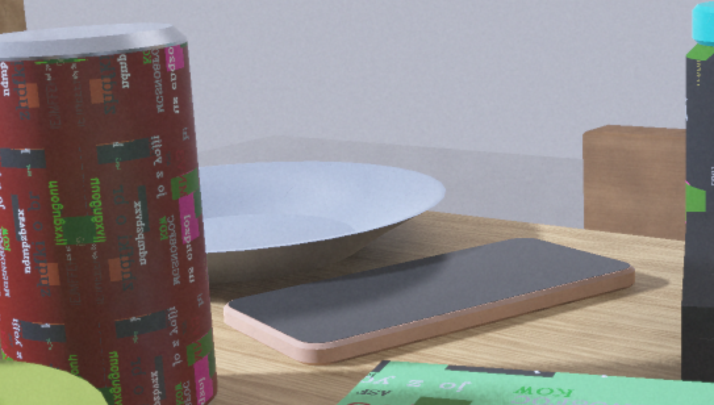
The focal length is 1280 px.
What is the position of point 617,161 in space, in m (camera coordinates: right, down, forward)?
(0.363, -0.058, 1.785)

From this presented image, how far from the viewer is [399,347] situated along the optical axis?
45.7cm

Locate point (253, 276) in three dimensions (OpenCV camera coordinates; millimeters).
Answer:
(-45, 32, 555)

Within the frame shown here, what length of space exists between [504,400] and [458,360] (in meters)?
0.11

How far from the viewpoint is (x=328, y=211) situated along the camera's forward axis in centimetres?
66.2

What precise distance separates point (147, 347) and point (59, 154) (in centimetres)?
6.3

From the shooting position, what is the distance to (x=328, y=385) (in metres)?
0.42

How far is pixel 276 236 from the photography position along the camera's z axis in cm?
62.2

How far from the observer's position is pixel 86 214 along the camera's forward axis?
1.190ft

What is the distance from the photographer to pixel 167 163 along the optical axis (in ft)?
1.23

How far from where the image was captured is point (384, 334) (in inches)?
17.79

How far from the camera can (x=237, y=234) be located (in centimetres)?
63.0
